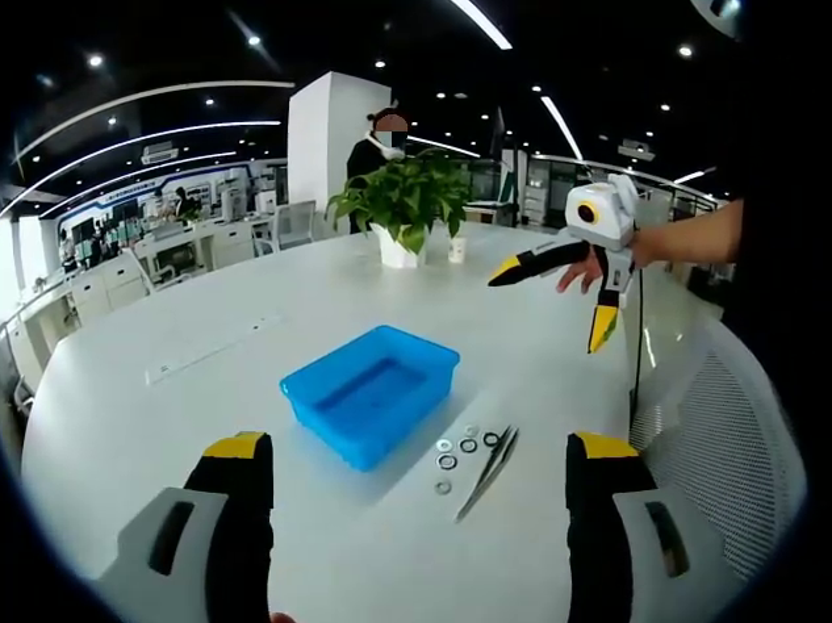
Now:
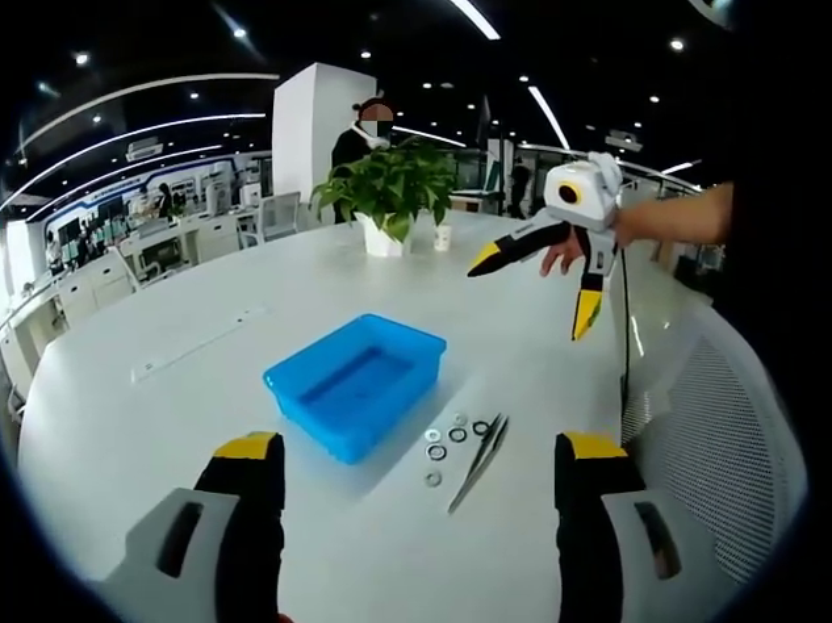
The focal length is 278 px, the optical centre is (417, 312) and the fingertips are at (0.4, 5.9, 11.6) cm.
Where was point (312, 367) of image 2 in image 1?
[328, 376]
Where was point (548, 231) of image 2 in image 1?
[568, 249]
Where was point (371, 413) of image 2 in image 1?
[385, 422]
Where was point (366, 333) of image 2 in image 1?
[381, 344]
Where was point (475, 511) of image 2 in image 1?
[484, 519]
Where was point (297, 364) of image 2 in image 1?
[313, 373]
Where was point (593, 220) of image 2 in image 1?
[610, 239]
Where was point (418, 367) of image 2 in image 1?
[432, 379]
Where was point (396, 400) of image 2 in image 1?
[409, 410]
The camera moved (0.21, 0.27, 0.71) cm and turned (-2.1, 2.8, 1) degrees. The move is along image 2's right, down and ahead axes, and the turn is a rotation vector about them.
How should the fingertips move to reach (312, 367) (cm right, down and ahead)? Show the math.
Same point in image 1: (328, 376)
Lens distortion: small
With the camera's turn undone = (328, 376) rotated by (2.1, -2.8, -1) degrees = (315, 368)
Disparity in x = 315 - 312 = 3 px, too small to triangulate
Depth by eye ≈ 29.3 cm
Right of the camera ≈ -11.9 cm
Down from the camera ≈ 6.2 cm
From the fingertips = (right, down, depth) - fingertips = (-11.9, 6.2, 29.3) - (0.4, 5.9, 11.6) = (-12.3, 0.3, 17.7) cm
Would the fingertips close on that exact spot? no
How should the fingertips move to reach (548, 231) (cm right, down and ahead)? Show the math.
Same point in image 1: (568, 249)
Lens distortion: too large to triangulate
Depth by eye ≈ 27.5 cm
Right of the camera ≈ 14.5 cm
Down from the camera ≈ -8.9 cm
From the fingertips = (right, down, depth) - fingertips = (14.5, -8.9, 27.5) - (0.4, 5.9, 11.6) = (14.1, -14.8, 15.9) cm
Would the fingertips close on that exact spot? no
